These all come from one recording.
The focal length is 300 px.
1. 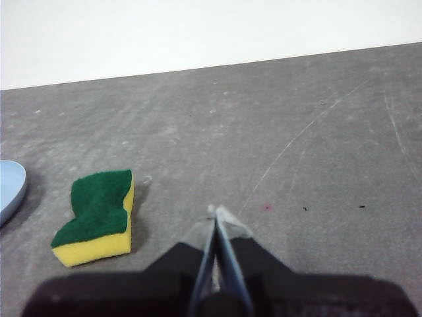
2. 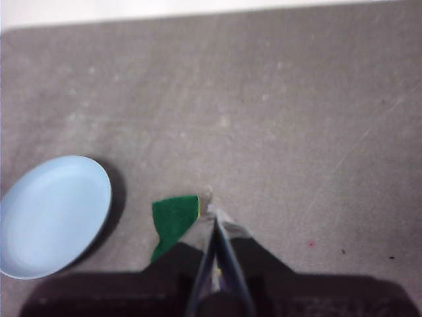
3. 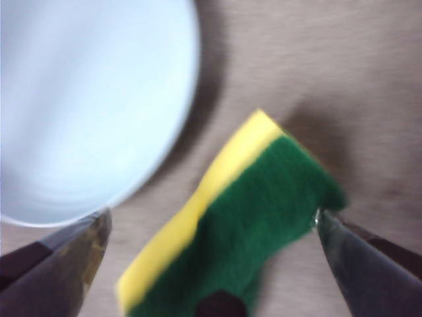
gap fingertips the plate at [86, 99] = 13 cm
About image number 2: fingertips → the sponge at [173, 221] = 27 cm
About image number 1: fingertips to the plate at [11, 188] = 37 cm
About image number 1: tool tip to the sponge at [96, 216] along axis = 13 cm
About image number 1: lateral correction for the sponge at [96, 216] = left
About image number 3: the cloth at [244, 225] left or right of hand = right
